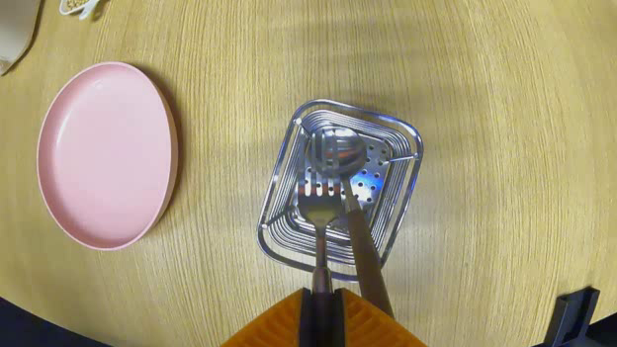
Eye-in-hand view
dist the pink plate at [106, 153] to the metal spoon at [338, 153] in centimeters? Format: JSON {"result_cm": 24.5}
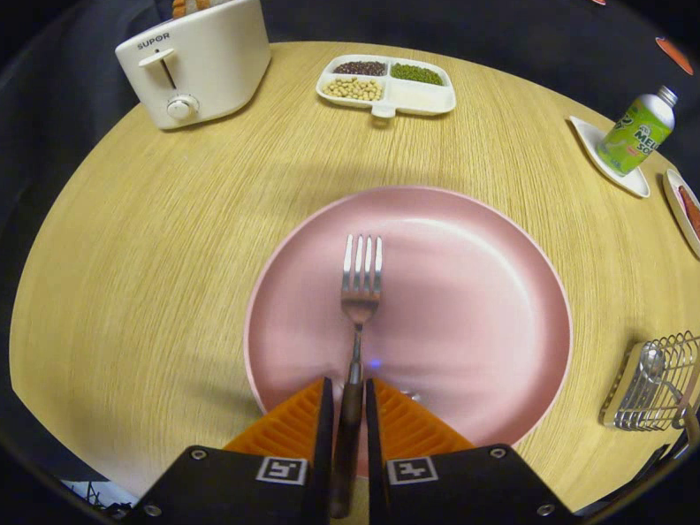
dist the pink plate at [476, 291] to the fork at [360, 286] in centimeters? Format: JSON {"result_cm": 8.1}
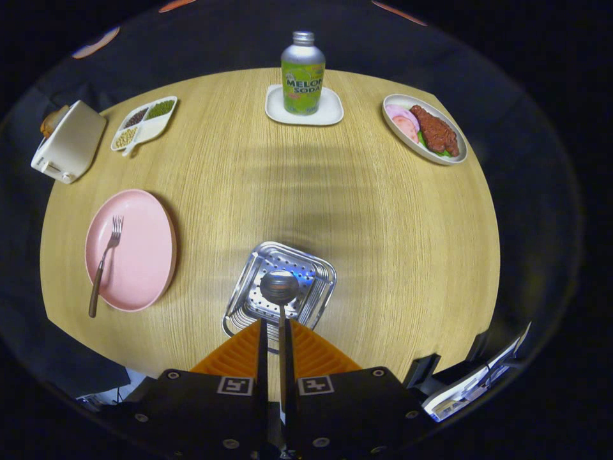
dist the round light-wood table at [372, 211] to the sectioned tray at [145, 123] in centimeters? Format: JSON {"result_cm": 48.1}
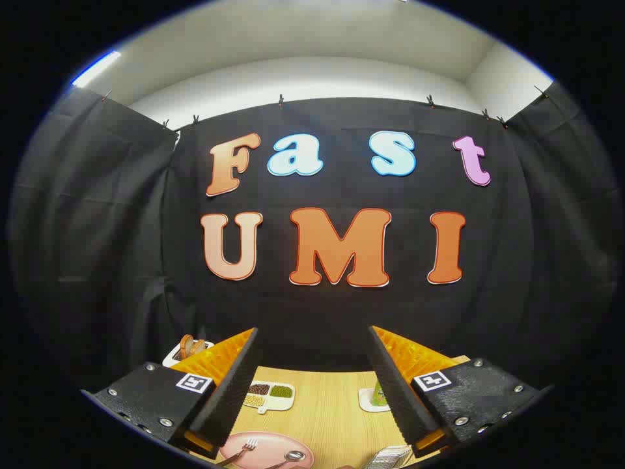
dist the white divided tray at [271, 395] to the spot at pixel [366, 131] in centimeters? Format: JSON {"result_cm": 113.6}
